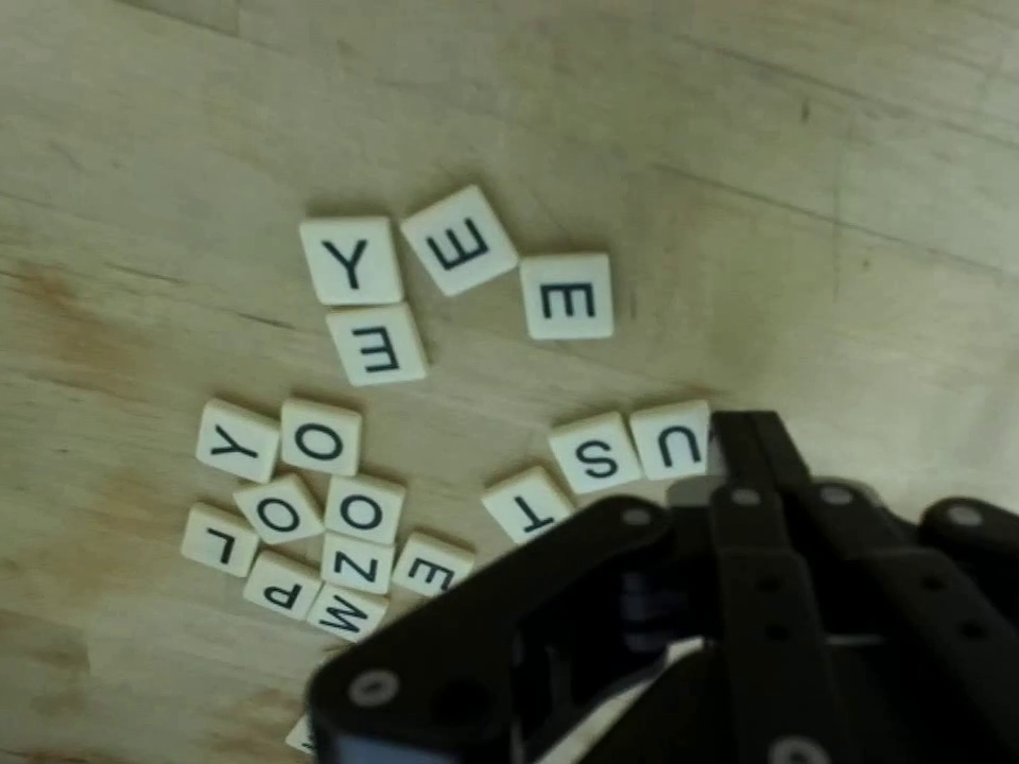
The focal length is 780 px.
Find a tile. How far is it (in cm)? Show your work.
Pixel: (454, 235)
Endpoints: (437, 201), (481, 283)
Size in the image = √((481 − 437)² + (283 − 201)²) = 93 px
Physical size ≈ 1.9 cm
Depth = focal length × physical size ÷ size in the image = 780 × 1.9 ÷ 93 = 15.9 cm
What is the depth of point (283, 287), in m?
0.174
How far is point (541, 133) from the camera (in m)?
0.152
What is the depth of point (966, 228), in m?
0.156
